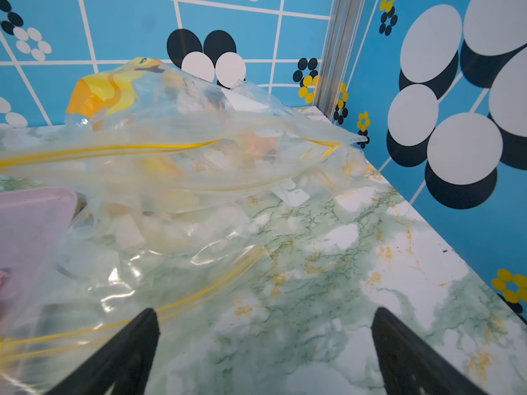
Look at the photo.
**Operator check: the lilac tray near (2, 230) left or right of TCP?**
left

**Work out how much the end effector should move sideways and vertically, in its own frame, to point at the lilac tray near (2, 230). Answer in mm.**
left by 236 mm, down by 30 mm

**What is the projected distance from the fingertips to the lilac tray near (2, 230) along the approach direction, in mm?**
about 103 mm

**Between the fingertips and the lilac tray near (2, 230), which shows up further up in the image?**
the lilac tray near (2, 230)

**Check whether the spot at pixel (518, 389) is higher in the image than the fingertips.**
no

